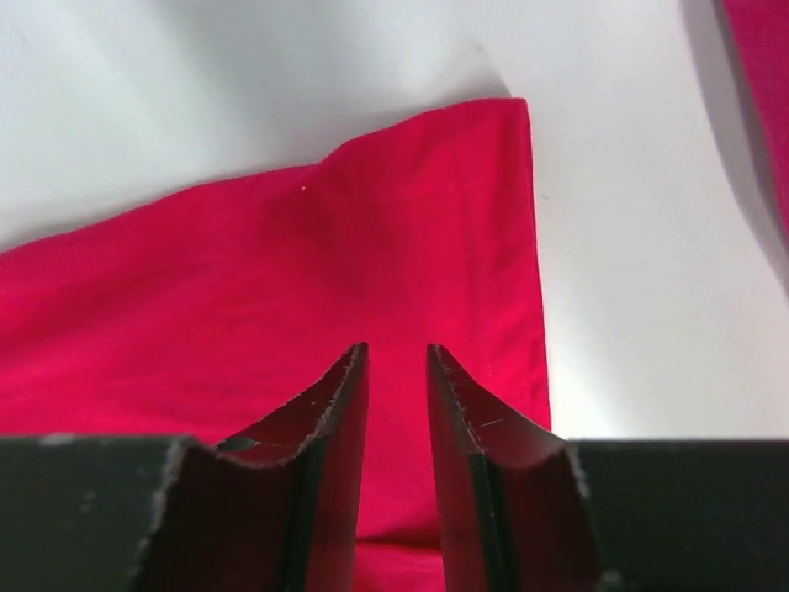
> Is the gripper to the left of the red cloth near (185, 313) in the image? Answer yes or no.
no
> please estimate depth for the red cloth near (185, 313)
about 0.176m
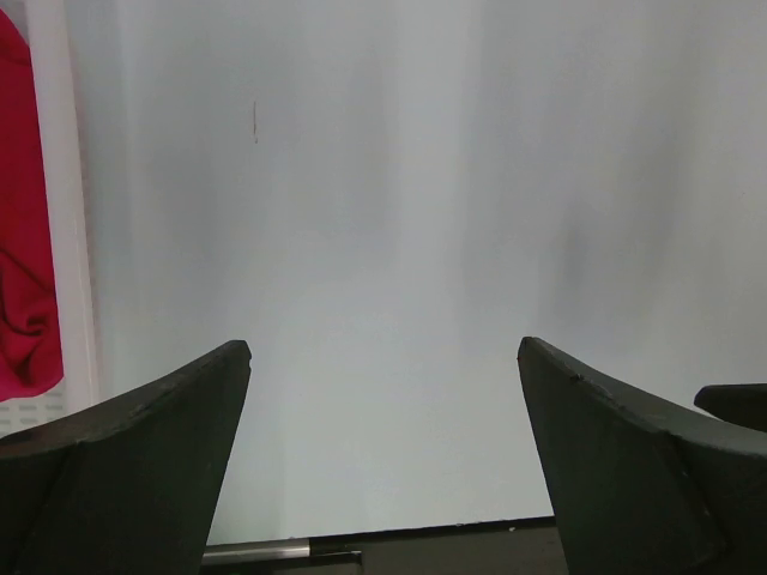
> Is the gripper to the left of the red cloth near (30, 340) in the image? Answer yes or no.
no
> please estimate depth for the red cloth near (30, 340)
about 0.222m
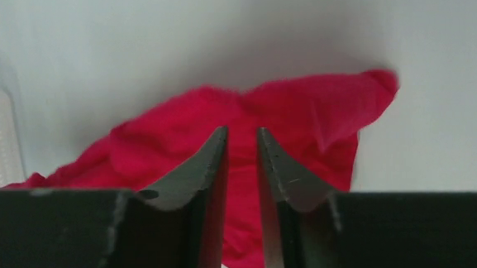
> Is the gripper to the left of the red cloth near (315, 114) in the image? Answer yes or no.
yes
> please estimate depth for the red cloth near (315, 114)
about 0.289m
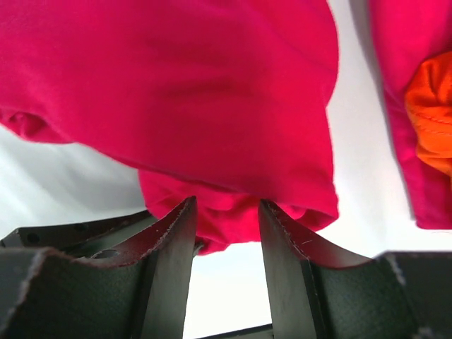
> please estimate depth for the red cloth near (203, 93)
about 0.117m
